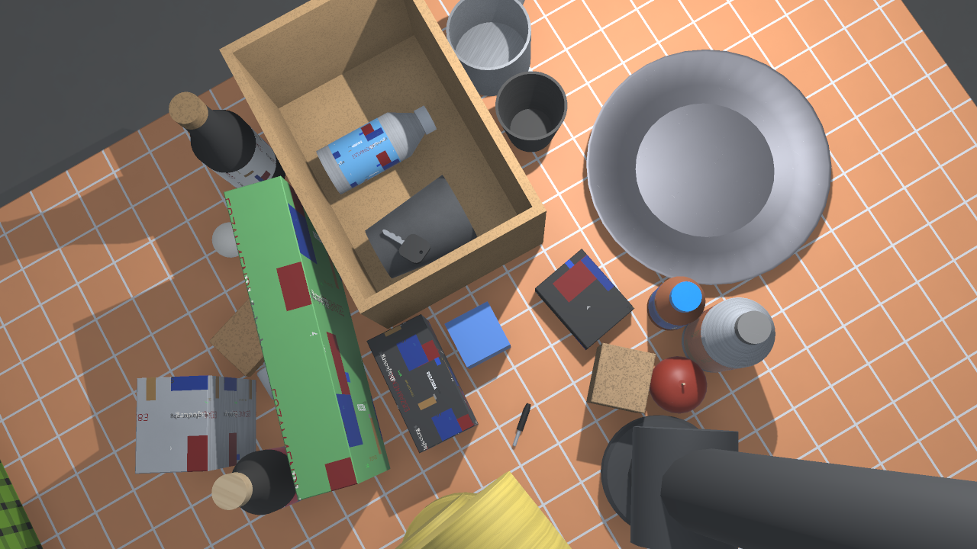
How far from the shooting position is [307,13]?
88.8cm

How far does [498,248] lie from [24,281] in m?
0.562

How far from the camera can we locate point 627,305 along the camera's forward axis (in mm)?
971

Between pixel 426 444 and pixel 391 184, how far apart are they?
30.4 cm

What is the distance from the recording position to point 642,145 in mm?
1022

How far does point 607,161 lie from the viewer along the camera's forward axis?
1010 mm

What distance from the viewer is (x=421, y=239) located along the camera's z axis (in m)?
0.935

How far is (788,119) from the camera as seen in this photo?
3.311 ft

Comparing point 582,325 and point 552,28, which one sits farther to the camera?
point 552,28

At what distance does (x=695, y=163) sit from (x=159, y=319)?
634 mm

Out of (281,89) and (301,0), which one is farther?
(301,0)

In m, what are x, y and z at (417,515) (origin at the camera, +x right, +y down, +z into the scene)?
(-0.074, 0.255, 0.945)

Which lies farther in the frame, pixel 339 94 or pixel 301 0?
pixel 301 0

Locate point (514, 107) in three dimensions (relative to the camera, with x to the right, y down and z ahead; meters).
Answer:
(0.030, -0.190, 1.015)

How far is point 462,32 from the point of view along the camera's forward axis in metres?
1.043

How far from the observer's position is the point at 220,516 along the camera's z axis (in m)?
0.985

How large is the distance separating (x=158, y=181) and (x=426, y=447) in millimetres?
449

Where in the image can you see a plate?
(708,166)
